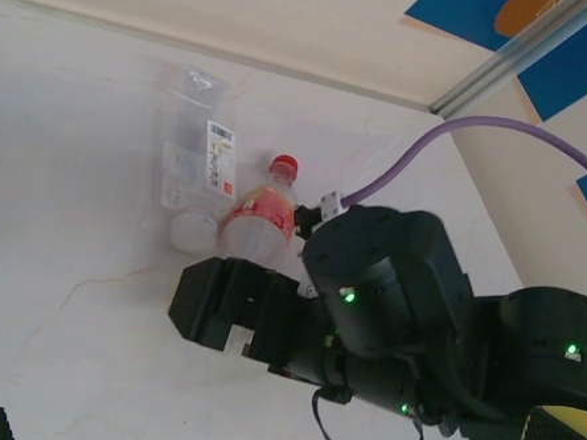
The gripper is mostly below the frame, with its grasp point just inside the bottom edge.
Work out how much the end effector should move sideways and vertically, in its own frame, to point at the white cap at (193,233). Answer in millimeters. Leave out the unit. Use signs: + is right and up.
-58, -119

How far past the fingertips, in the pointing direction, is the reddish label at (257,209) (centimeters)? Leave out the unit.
38.0

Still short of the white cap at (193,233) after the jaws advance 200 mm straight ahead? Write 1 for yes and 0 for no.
1

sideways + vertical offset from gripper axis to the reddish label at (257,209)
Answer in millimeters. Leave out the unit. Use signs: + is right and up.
-3, -111

